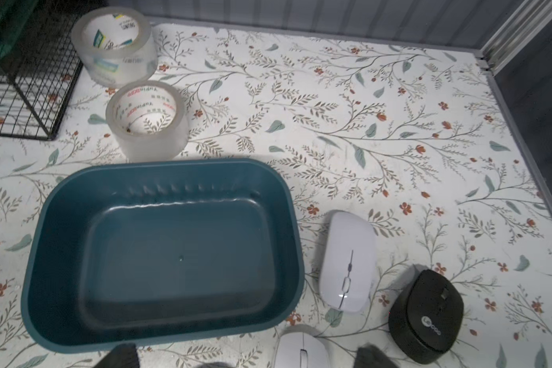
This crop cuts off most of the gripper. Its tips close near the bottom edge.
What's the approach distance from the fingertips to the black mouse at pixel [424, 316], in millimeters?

142 mm.

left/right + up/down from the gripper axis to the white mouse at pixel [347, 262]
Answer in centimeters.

It's 10.8 cm right and 9.9 cm down.

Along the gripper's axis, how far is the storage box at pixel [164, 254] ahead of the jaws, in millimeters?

Still 190 mm.

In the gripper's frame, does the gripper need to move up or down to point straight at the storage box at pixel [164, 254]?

Move the gripper down.

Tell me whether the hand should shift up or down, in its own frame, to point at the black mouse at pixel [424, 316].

Shift down.

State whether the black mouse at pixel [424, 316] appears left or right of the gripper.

Right.

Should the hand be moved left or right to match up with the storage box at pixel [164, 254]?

Left for the storage box at pixel [164, 254].

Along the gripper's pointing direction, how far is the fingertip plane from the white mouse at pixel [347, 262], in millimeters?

About 182 mm.

